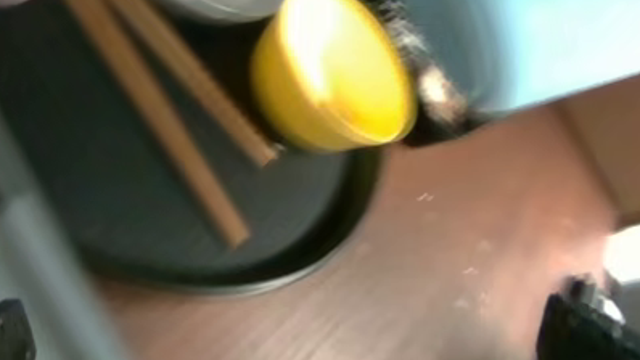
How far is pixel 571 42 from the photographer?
0.13 m

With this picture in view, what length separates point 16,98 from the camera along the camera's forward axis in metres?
0.23

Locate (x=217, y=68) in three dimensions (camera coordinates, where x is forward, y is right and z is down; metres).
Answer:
(0.324, -0.065, -0.071)

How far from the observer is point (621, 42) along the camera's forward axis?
12.7 centimetres

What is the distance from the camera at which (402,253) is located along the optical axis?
40.5cm

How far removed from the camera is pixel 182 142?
0.923 feet

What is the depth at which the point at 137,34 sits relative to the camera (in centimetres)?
28.7

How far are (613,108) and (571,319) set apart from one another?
2.852 feet

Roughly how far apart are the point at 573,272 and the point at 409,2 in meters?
0.59

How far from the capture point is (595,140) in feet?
2.86

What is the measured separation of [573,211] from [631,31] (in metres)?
0.66

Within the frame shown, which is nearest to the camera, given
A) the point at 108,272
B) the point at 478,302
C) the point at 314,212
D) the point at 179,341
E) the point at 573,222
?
the point at 108,272

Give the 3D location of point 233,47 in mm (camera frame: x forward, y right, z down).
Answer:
(342, -58, -89)

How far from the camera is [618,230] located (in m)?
0.84

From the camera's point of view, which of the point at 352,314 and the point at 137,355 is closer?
the point at 137,355

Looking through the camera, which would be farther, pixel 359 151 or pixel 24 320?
pixel 359 151

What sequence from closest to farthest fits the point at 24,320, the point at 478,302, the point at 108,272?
1. the point at 24,320
2. the point at 108,272
3. the point at 478,302

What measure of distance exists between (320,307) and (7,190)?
0.23 meters

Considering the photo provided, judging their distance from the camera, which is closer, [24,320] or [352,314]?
[24,320]

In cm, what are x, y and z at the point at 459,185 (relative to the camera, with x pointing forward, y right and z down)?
(51.2, 13.2, 0.4)

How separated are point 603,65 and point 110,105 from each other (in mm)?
219

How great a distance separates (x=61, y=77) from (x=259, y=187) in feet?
0.41

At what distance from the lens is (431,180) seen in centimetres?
47.6
